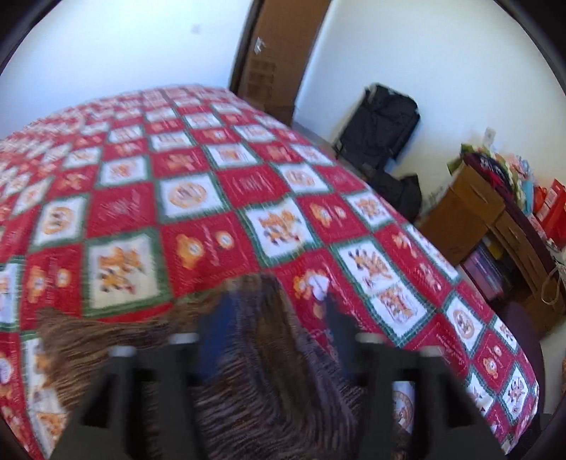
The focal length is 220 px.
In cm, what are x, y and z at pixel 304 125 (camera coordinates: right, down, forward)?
(32.7, -139.1, 231.4)

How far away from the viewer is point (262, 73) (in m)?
1.59

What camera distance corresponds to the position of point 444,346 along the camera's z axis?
0.617 ft

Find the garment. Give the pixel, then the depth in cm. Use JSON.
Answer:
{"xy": [262, 372], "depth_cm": 14.6}

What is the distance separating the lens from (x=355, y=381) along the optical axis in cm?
6.3

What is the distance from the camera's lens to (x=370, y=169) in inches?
62.63

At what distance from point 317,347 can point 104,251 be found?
24.0 centimetres

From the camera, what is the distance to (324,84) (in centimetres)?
186.4

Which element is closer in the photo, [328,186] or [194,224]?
[194,224]

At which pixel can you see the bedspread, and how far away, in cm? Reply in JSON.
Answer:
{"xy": [212, 198], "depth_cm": 28.1}

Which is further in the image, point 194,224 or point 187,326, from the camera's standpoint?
point 194,224

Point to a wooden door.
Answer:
(279, 53)

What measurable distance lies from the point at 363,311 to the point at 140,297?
228 mm

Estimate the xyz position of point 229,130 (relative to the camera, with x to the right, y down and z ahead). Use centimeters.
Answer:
(-11.1, -26.0, 45.2)

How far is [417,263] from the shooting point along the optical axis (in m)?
0.29

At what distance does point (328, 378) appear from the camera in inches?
6.06

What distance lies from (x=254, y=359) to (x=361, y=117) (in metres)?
1.99

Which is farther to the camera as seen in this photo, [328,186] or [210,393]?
[328,186]

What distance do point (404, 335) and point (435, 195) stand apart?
5.151 feet

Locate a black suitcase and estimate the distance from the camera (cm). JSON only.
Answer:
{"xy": [382, 127], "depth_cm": 141.8}

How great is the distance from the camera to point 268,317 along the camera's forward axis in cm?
16.9
